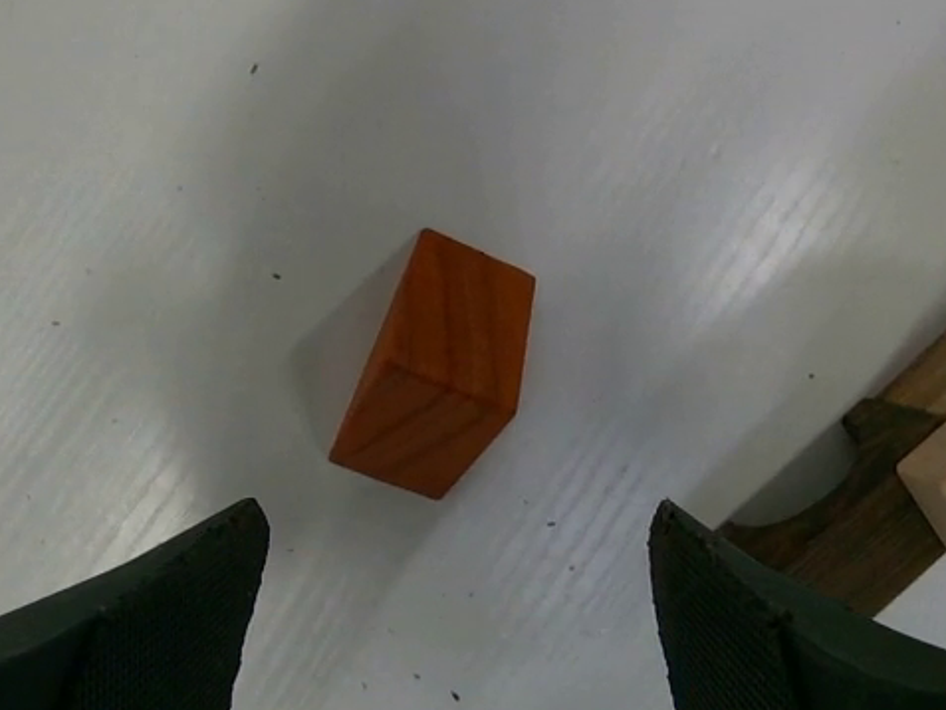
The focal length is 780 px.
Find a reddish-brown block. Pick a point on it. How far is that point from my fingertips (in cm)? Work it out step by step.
Where the fingertips would meet: at (452, 516), depth ≈ 14.9 cm
Reddish-brown block: at (437, 391), depth ≈ 15.8 cm
Ahead = object depth - fingertip depth = 15.8 - 14.9 = 0.9 cm
Right of the fingertips ≈ -0.3 cm
Down from the fingertips ≈ -2.4 cm
Distance = √(ahead² + right² + down²) = √(0.9² + (-0.3)² + (-2.4)²) = 2.6 cm
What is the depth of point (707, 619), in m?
0.114
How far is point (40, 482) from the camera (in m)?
0.172
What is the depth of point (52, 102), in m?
0.157
